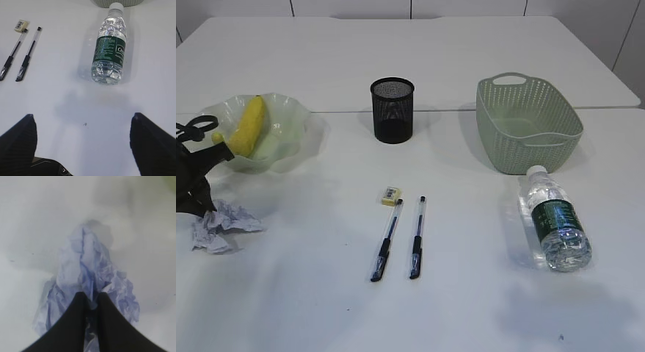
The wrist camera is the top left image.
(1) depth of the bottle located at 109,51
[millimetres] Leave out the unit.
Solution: 336
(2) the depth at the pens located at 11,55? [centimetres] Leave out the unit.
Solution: 44.4
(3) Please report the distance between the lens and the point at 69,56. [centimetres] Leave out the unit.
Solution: 41.7
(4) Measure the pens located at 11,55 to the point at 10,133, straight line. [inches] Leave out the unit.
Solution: 15.6
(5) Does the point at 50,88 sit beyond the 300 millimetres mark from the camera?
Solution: yes
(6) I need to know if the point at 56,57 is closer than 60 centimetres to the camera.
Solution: yes
